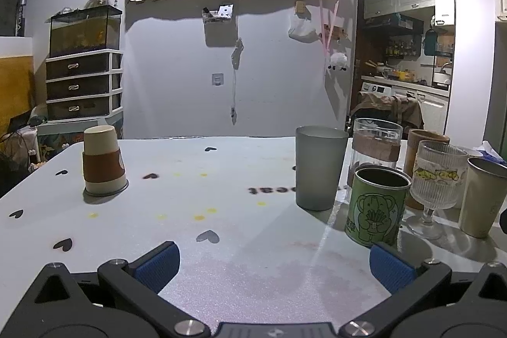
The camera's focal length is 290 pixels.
Operator: After a pan to centre the green can-shaped cup at (379, 188) that goes twice as far as needed, on which side of centre does the green can-shaped cup at (379, 188) end up, left or right?
Robot: Left.
Operator: Of the two sideways gaps around the paper cup at (102, 162), is the gap to the left border the smaller one?
Robot: Yes.
Operator: Which of the image's two halves, right or left, should you print if you want the green can-shaped cup at (379, 188) in the print?
Robot: Right.
Operator: Would cropping away the right half of this picture keep the paper cup at (102, 162) in view?
Robot: Yes.
